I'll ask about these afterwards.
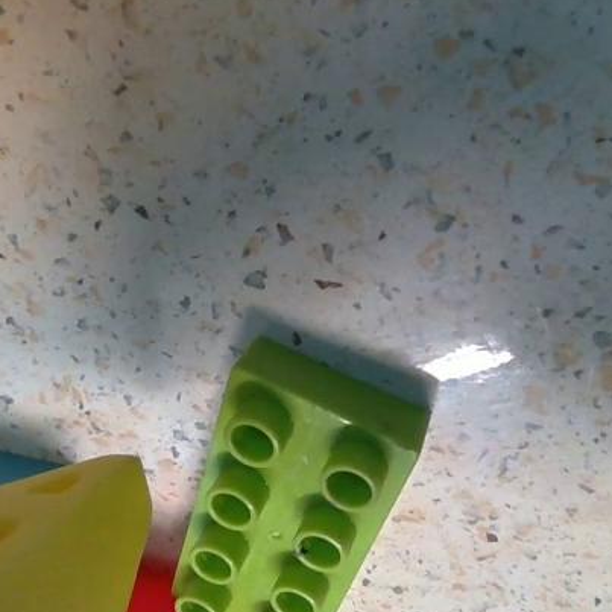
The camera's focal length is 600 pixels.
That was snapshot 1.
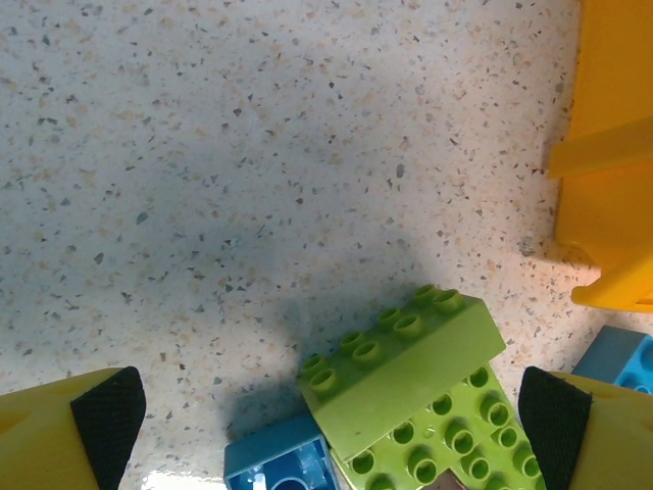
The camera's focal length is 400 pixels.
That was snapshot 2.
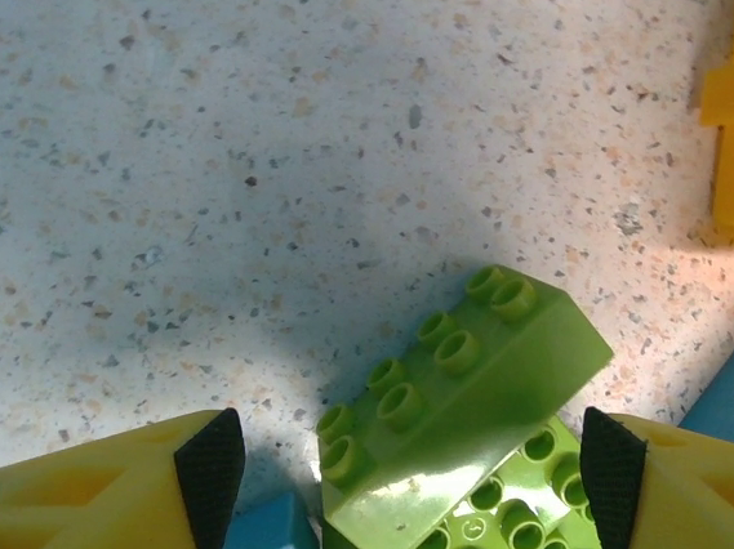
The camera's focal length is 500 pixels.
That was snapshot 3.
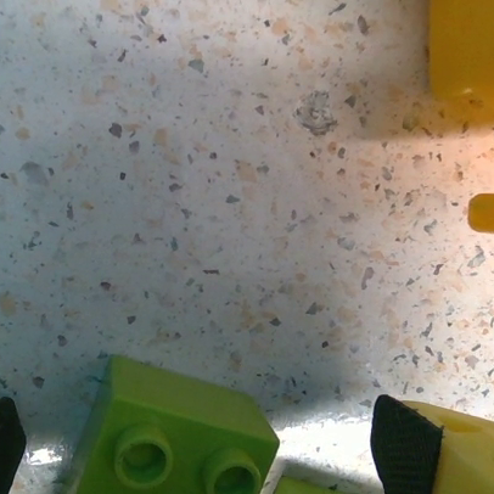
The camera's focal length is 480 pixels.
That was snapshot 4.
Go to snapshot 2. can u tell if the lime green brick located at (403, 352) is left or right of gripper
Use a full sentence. Aligning the TCP with the lime green brick located at (403, 352) requires a shift to the right.
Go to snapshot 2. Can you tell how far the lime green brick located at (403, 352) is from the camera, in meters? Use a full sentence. The depth of the lime green brick located at (403, 352) is 0.12 m.
